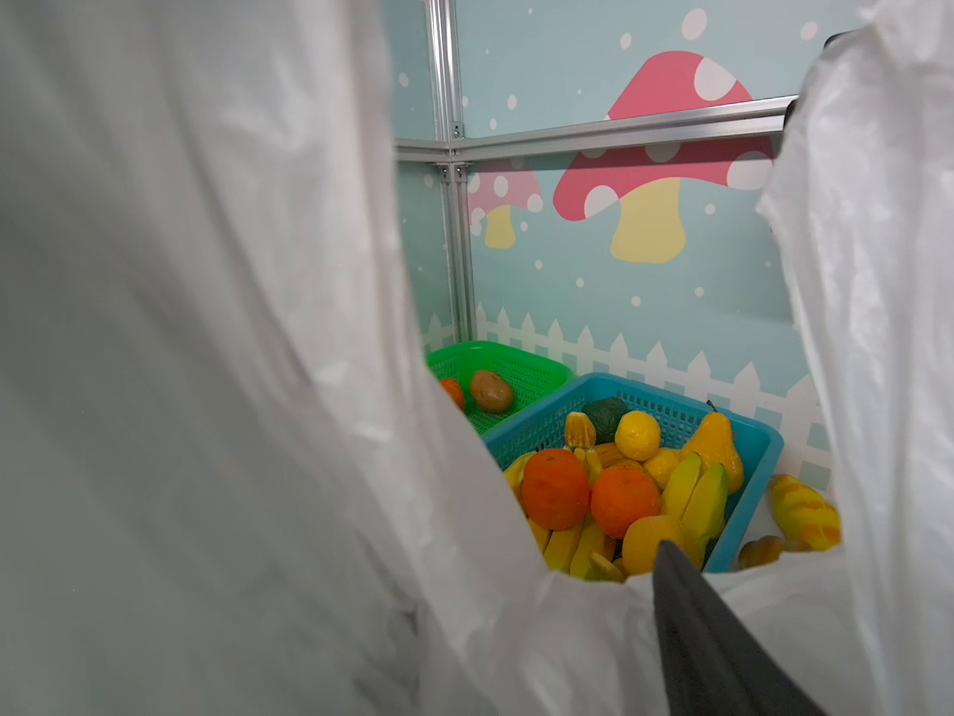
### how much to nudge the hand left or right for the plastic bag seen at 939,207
3.0 inches right

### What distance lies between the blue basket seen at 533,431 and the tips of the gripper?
about 16.2 inches

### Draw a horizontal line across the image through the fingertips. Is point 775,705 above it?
no

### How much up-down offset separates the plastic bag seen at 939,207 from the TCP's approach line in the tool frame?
3.0 inches up

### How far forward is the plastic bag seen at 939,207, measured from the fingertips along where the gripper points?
about 0.5 inches

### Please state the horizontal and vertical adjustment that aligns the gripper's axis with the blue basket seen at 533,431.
0.2 inches right; 9.1 inches down

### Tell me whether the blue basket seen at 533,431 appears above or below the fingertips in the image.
above

